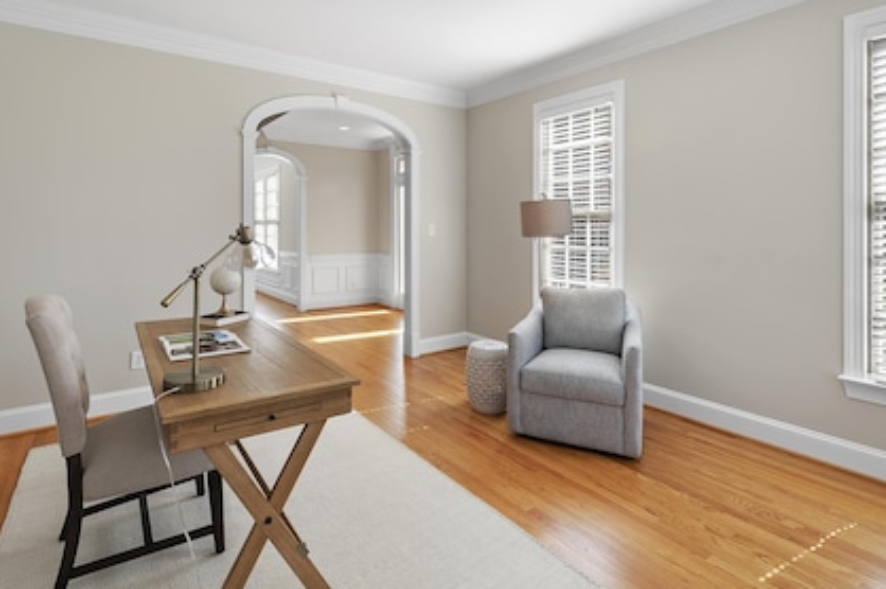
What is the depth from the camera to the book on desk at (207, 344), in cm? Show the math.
Edge pixels: (162, 349), (243, 340)
Physical size parallel to the image plane ≈ 32.9 cm
Size in the image = √((243 − 162)² + (349 − 340)²) = 81 px
Focal length ≈ 500 px
Distance = focal length × physical size / size in the image = 500 × 32.9 / 81 = 203.1 cm
